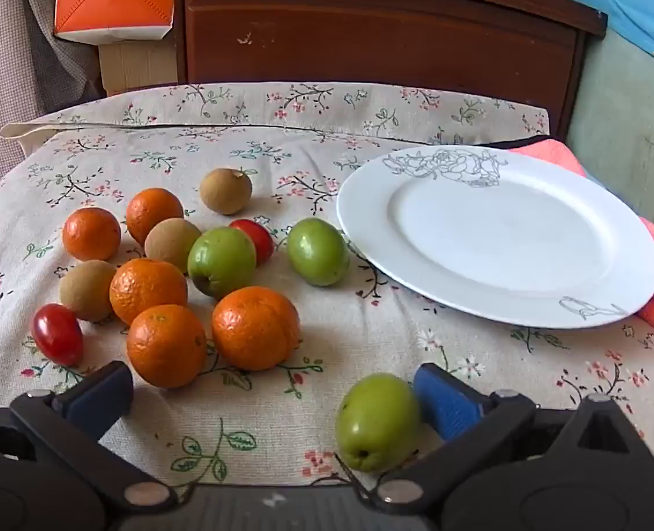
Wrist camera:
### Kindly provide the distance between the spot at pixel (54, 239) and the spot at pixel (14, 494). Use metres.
0.213 metres

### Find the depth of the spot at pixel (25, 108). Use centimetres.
43.0 centimetres

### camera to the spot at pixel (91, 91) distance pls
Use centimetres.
51.3 centimetres

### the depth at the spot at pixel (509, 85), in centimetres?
41.8 centimetres

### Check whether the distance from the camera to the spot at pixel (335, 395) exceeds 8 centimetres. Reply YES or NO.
YES

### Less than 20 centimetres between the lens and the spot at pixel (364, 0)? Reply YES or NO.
NO

